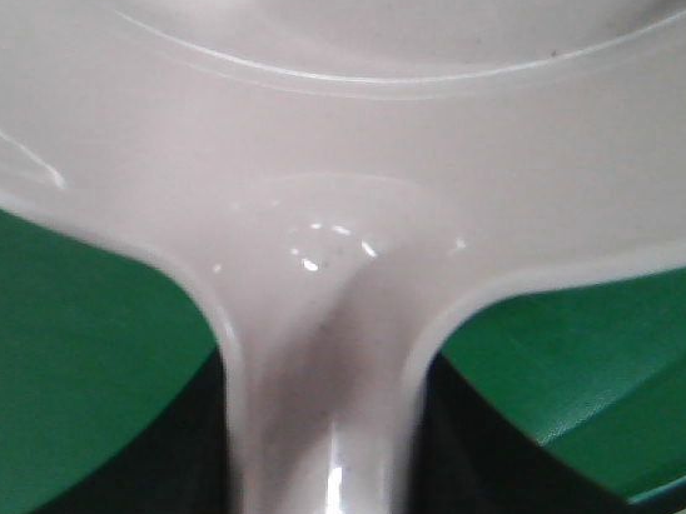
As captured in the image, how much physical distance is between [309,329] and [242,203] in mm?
28

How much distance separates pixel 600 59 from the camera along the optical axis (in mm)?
111

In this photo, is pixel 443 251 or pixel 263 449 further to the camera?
pixel 443 251

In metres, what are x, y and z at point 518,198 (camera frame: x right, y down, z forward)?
(0.032, -0.011, 0.113)

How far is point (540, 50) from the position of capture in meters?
0.112

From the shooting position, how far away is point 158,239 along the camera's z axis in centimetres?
12.5

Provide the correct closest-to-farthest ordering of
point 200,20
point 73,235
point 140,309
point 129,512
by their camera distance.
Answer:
point 129,512
point 200,20
point 73,235
point 140,309

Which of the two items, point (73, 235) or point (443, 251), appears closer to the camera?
point (443, 251)

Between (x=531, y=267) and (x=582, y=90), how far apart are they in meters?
0.035

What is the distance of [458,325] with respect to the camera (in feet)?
0.561

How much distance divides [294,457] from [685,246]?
0.331ft

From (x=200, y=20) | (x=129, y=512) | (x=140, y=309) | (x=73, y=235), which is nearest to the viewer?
(x=129, y=512)

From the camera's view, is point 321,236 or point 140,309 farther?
point 140,309

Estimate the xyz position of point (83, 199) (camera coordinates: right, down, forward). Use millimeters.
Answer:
(-51, -11, 119)

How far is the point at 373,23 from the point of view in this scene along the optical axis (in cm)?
11.1

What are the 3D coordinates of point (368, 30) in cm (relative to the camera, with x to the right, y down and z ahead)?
(0.5, -4.1, 11.2)

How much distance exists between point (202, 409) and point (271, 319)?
24 mm

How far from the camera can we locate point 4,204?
0.487 ft

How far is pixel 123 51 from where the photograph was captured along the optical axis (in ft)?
0.366

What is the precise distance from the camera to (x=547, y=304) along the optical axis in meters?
0.167

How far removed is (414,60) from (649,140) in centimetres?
4.3

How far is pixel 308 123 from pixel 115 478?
0.071 m

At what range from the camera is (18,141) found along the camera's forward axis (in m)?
0.109
